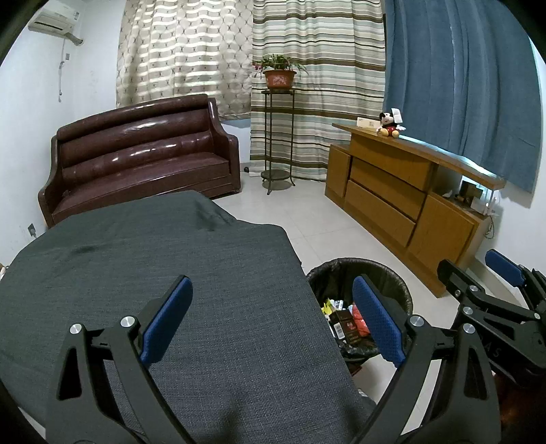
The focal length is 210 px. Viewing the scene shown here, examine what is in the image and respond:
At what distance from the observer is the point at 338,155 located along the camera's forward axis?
153.4cm

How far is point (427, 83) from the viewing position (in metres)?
0.98

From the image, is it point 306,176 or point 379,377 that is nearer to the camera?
point 379,377

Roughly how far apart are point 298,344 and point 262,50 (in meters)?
2.41

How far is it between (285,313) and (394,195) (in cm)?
113.5

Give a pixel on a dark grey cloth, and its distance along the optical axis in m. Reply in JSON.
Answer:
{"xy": [154, 260], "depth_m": 0.307}

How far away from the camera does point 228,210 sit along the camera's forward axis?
166.4 cm

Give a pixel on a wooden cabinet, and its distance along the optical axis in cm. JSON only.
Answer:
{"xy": [403, 191], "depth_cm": 102.1}

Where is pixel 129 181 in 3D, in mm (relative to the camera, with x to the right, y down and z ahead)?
(-1140, -312, 1371)

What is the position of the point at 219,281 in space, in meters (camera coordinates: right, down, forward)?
(-0.076, 0.085, 0.282)

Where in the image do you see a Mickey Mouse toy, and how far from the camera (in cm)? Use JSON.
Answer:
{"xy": [389, 125], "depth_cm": 115.7}

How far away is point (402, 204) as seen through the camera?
41.03 inches

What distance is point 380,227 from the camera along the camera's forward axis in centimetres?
126.7

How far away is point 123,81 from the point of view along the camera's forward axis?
1.40 m

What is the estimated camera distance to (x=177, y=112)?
1.78 m

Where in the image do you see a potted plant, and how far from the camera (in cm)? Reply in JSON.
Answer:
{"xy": [279, 77], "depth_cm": 142.7}

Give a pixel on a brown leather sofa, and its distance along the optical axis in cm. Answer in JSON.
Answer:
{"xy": [137, 161], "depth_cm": 160.3}

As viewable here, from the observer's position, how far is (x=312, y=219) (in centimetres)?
155.5

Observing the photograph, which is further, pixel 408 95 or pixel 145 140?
pixel 145 140

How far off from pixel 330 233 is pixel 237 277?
1.20 metres

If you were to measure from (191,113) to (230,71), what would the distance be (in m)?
0.61

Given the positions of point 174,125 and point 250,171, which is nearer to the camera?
point 174,125
